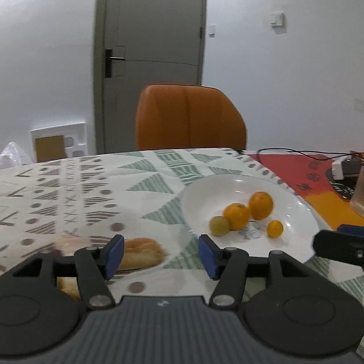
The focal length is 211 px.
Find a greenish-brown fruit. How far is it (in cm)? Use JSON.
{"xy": [219, 226], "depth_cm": 26.0}
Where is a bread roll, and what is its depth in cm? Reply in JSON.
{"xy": [139, 253], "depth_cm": 22.9}
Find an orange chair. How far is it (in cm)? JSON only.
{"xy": [189, 118], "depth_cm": 79.8}
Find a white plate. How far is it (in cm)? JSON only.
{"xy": [300, 240], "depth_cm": 24.1}
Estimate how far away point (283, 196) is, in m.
0.312
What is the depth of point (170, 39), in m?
1.368
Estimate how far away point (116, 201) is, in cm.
32.7
